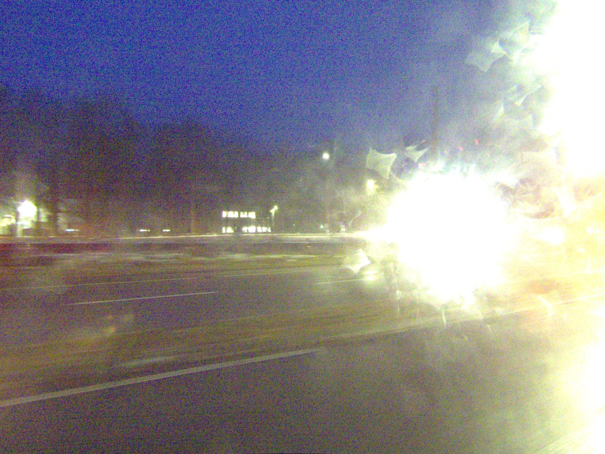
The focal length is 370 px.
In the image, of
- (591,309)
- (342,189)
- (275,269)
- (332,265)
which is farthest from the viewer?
(342,189)

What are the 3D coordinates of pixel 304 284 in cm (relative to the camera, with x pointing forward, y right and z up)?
(962, 5, -143)

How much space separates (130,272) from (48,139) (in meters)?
45.9

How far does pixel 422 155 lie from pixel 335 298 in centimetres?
3792

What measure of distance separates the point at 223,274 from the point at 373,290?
5.61 metres

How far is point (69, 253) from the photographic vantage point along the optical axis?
13.6 meters

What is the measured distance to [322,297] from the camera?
820 cm

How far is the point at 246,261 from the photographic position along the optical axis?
13853mm

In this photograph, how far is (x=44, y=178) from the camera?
45.6 m

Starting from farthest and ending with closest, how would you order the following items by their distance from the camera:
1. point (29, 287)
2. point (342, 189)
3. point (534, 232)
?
point (534, 232) → point (342, 189) → point (29, 287)

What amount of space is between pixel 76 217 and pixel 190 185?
14.2 metres

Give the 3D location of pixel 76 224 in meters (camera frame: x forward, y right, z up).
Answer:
(39.01, -24.04, 0.27)

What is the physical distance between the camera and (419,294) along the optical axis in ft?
26.5

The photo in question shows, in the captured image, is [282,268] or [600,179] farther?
[600,179]

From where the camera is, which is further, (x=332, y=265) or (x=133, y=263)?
(x=332, y=265)

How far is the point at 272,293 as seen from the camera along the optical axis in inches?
335

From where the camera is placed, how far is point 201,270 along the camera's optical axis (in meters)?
12.4

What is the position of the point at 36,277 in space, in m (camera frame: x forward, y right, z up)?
(9.82, -7.16, -1.30)

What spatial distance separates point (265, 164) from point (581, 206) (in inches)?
1760

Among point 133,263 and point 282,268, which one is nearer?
point 133,263

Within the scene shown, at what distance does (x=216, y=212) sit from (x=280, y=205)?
10.8 m

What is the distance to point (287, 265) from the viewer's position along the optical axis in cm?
1433

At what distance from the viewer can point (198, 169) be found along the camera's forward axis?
151 ft
